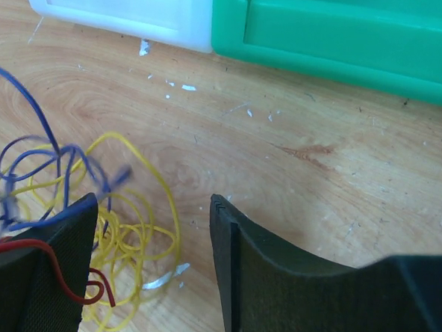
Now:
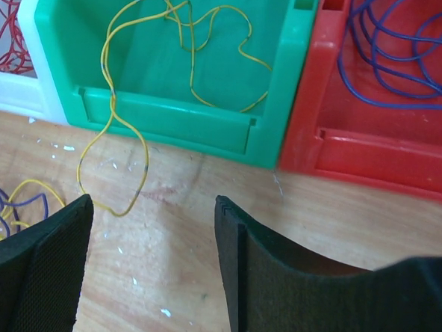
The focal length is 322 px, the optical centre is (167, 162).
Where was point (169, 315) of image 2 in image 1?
hidden
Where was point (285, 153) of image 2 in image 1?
out of view
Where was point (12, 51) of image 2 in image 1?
out of view
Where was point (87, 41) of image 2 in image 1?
out of view
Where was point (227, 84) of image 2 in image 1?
[429, 14]
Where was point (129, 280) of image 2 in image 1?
hidden
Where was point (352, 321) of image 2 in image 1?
on the gripper
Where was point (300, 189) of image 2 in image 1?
out of view
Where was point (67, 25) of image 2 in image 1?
out of view
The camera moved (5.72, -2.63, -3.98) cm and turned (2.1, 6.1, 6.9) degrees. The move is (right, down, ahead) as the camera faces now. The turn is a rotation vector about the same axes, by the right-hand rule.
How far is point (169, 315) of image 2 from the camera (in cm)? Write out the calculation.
In image 1: hidden, so can't triangulate
Depth ~ 19.1 cm
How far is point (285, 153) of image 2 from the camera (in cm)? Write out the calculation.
In image 1: out of view, so can't triangulate
Depth ~ 14.8 cm
